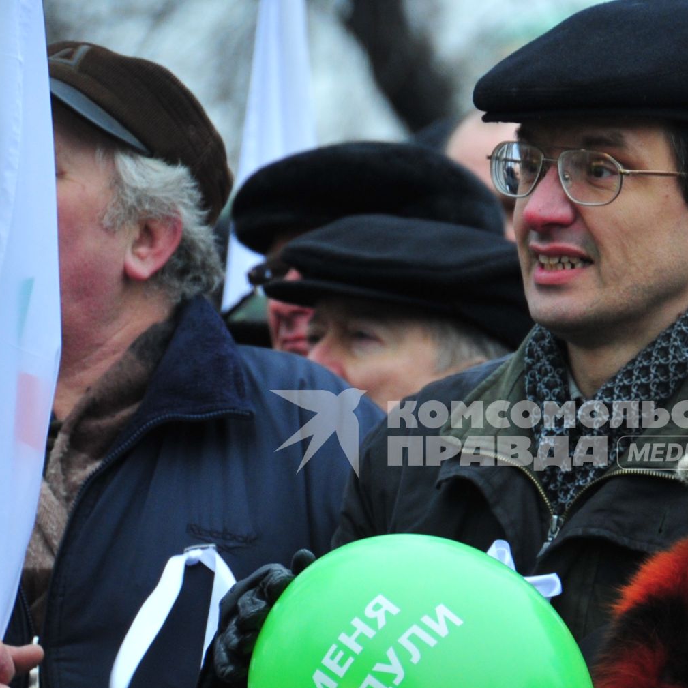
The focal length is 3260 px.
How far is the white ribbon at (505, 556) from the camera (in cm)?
576.6
